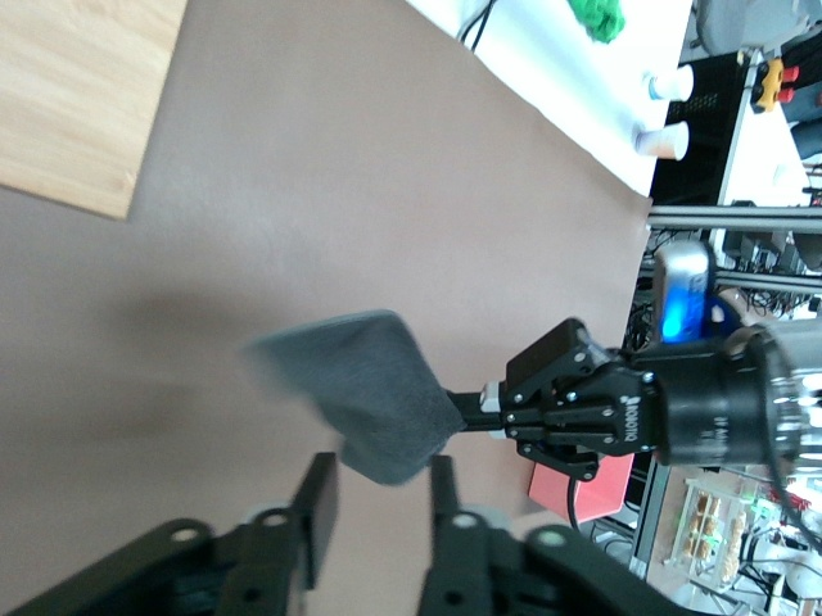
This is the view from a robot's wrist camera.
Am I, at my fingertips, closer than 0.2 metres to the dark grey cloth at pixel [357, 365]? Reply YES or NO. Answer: YES.
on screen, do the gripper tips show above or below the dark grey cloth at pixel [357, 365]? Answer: Below.
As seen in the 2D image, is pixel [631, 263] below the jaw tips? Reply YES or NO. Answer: NO.
